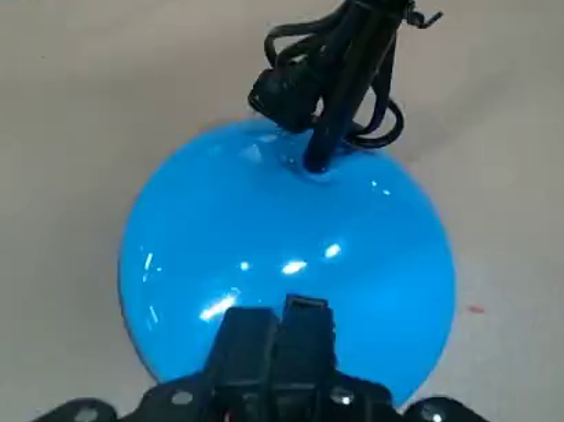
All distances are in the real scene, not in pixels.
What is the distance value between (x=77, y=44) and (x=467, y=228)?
0.692ft

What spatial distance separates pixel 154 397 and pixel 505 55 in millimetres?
297

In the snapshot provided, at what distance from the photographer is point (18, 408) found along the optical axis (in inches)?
7.46

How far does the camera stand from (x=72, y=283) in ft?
0.692

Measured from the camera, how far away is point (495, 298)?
23.9 centimetres

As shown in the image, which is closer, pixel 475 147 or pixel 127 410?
pixel 127 410

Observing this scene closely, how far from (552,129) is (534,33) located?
0.080m

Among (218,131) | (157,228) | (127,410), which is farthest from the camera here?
(218,131)

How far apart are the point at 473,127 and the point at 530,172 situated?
0.126 ft

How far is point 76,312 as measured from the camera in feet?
0.677

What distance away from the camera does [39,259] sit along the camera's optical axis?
0.213 meters

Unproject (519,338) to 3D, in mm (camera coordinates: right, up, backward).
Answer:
(105, -56, -232)

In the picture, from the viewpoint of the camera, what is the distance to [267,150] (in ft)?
0.765

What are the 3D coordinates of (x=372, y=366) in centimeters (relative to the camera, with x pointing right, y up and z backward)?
(3.4, -5.9, -20.5)

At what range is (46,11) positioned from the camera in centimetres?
26.8

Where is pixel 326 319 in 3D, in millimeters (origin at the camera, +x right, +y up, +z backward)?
(12, -28, -139)

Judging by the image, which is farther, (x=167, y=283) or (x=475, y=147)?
(x=475, y=147)

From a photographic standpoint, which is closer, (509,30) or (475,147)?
(475,147)

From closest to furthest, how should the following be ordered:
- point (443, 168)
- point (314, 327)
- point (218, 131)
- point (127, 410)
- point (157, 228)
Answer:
point (314, 327) < point (127, 410) < point (157, 228) < point (218, 131) < point (443, 168)

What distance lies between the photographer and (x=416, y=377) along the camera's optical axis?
0.680 ft

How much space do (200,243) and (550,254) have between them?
0.553 feet

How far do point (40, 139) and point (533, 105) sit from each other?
26.3 centimetres

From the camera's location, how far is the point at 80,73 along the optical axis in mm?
255
